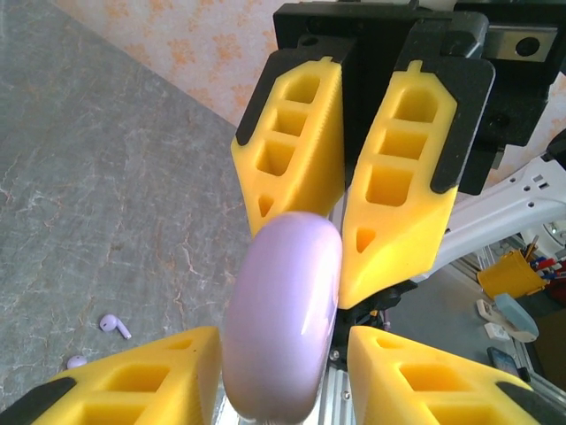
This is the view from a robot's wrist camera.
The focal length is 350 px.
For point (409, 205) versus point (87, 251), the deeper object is point (87, 251).
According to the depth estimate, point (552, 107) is 60.7cm from the camera.
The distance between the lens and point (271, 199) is 9.8cm.
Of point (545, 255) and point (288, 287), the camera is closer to point (288, 287).
